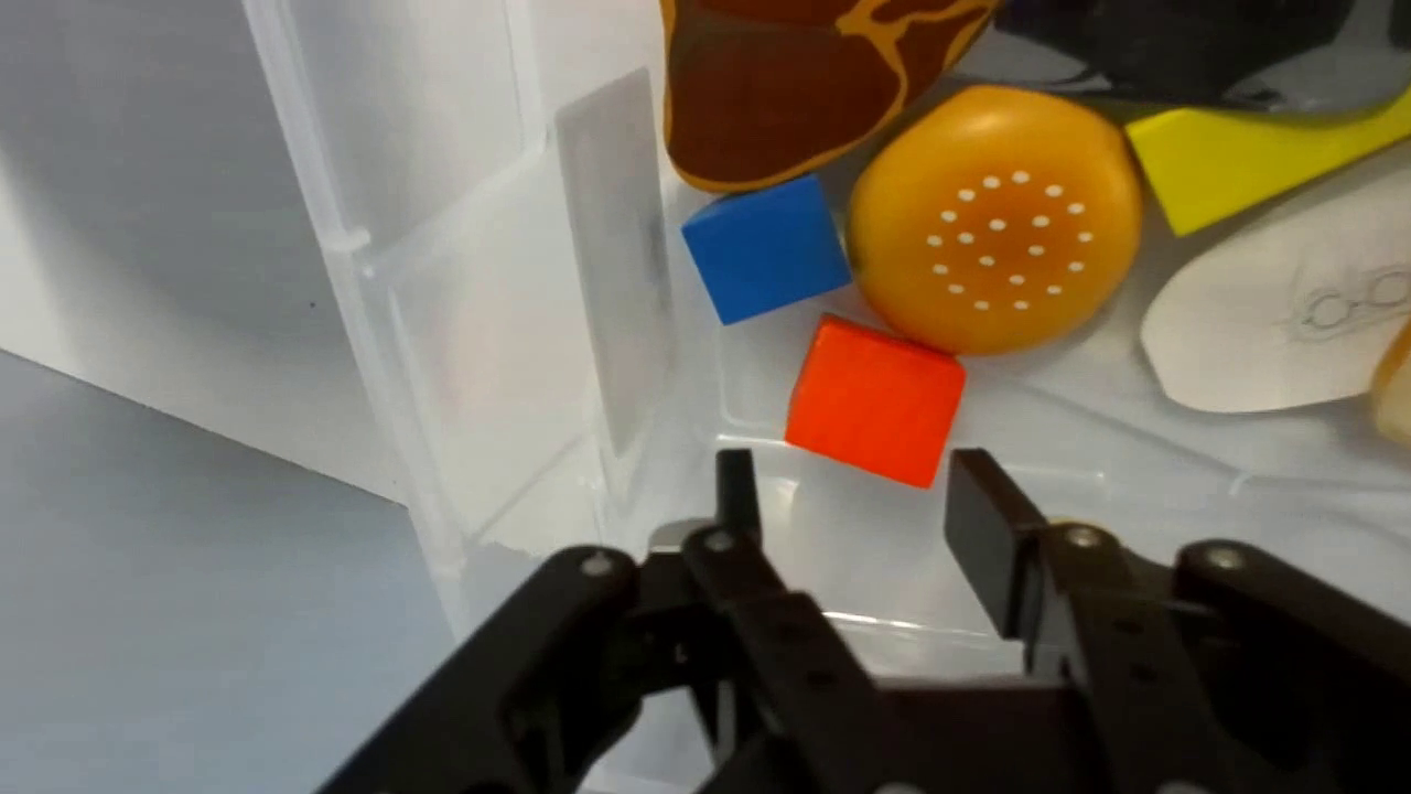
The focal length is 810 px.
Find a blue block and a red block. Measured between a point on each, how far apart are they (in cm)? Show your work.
Blue block: at (767, 247), depth ≈ 20.8 cm
Red block: at (878, 399), depth ≈ 22.7 cm
Gap across the image ≈ 5.1 cm
Depth gap = 22.7 − 20.8 = 1.9 cm
Straight-line distance = √(gap across the image² + depth gap²) = √(5.1² + 1.9²) = 5.4 cm
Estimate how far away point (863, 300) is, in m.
0.239
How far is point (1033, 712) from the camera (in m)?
0.091
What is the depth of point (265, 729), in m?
0.305
